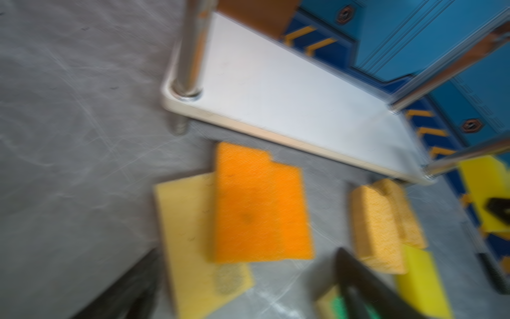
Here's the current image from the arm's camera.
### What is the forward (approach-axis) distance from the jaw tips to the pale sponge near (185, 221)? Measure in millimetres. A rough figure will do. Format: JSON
{"value_mm": 66}

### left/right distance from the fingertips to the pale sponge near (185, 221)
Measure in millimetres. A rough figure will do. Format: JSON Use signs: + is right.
{"right_mm": -59}

